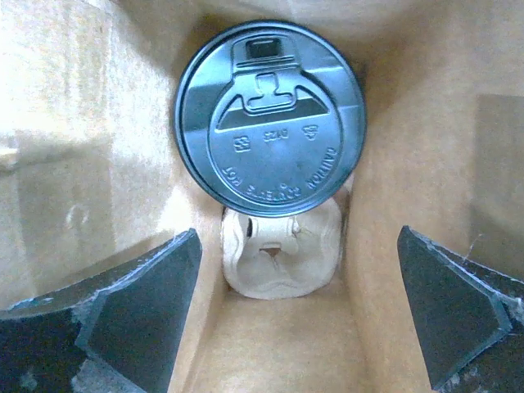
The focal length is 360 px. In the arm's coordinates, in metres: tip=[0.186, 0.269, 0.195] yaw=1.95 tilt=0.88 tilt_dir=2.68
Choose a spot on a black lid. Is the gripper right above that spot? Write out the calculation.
Black lid: pixel (271, 119)
Going straight down, the gripper lands at: (260, 218)
Offset right in the picture ≈ 0.009 m
Offset up in the picture ≈ 0.046 m
Picture right, in the arm's axes = (cos(yaw), sin(yaw)) = (cos(1.95), sin(1.95)) = (-0.370, 0.929)
Picture up, in the arm's axes = (-sin(yaw), cos(yaw)) = (-0.929, -0.370)
Move = offset right × picture right + offset up × picture up = 0.009 × (-0.370, 0.929) + 0.046 × (-0.929, -0.370) = (-0.046, -0.009) m
Goal = tip + move = (0.186, 0.269) + (-0.046, -0.009) = (0.140, 0.260) m
Length of the move = √((-0.046)² + (-0.009)²) = 0.047 m
Lined up (within 0.02 m)? 0.047 ≥ 0.02, so no
